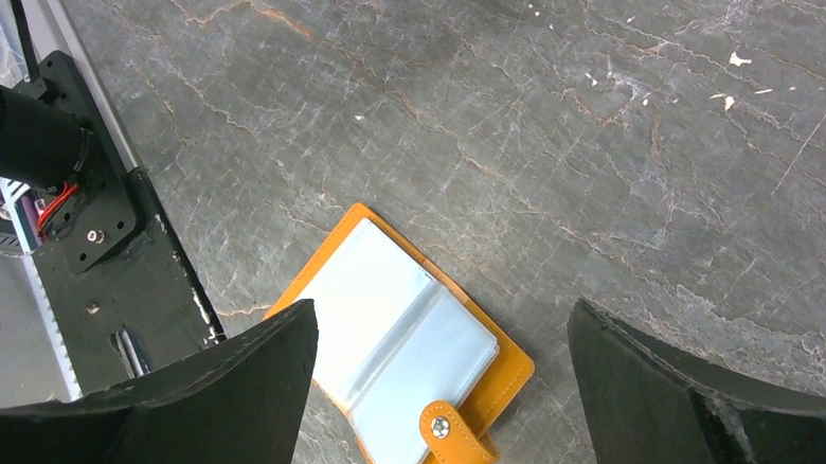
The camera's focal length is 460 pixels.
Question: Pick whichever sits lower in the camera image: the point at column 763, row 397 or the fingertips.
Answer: The point at column 763, row 397

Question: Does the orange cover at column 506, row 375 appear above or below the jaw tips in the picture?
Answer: Below

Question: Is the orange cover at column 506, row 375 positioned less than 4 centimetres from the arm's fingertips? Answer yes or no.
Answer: No

